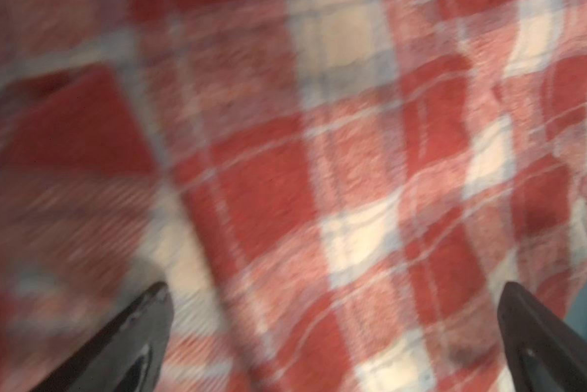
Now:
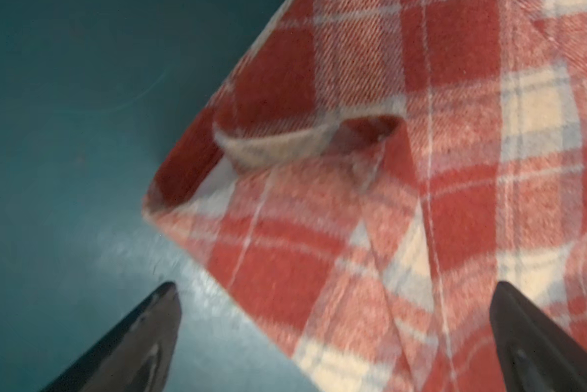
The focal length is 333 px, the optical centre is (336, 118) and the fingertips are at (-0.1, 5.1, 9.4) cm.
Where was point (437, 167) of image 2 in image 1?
[216, 131]
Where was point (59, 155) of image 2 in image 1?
out of view
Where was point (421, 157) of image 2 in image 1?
[181, 122]
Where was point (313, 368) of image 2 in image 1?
out of view
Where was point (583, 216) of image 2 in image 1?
[408, 157]
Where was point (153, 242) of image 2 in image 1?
out of view
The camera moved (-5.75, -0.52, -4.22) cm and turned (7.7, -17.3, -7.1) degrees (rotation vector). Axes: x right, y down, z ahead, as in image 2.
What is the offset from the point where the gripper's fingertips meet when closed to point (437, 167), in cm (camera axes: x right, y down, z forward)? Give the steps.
In image 1: (216, 131)
Lens distortion: small
Corrected for the turn = (216, 131) rotated by (-7.7, 17.3, 7.1) degrees = (317, 166)
Disparity in x = 317 - 437 = -120 px
Pixels from centre = 317 - 336 = -19 px
Depth = (focal length * move right - pixels from centre * move ahead) / disparity = (333 * (-5.75) - (-19) * (-4.22)) / (-120) = (-1914.75 - 80.18) / (-120) = -1994.93 / (-120) = 16.6 cm
Right of the camera ≈ 5.1 cm
Down from the camera ≈ 2.3 cm
From the fingertips = (right, down, depth) - fingertips = (5.1, 2.3, 16.6) - (-0.1, 5.1, 9.4) = (5.2, -2.8, 7.2) cm
Between the fingers? no
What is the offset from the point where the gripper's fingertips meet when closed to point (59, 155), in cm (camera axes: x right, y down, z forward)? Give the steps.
In image 1: out of view, so can't triangulate
Estimated depth ≈ 14.5 cm
Right of the camera = (x - centre x) * depth / focal length = (59 - 336) * 14.5 / 333 = -12.1 cm
Down from the camera = (y - centre y) * depth / focal length = (155 - 118) * 14.5 / 333 = 1.6 cm
From the fingertips = (right, down, depth) - fingertips = (-12.1, 1.6, 14.5) - (-0.1, 5.1, 9.4) = (-12.0, -3.5, 5.1) cm
Between the fingers? no
